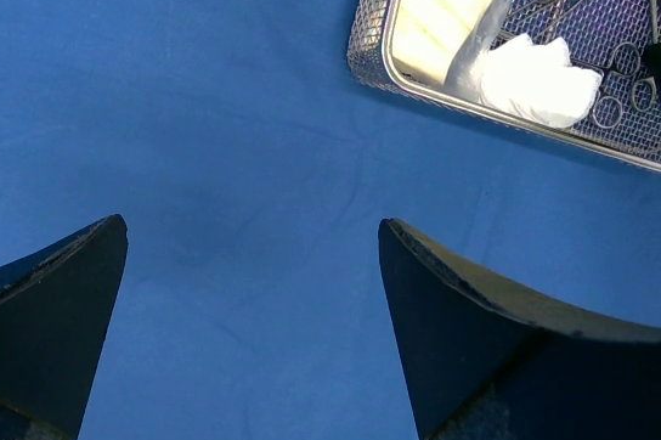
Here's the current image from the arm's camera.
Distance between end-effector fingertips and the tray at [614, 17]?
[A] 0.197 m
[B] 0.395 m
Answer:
[B]
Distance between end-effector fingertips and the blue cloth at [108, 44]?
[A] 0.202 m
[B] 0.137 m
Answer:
[A]
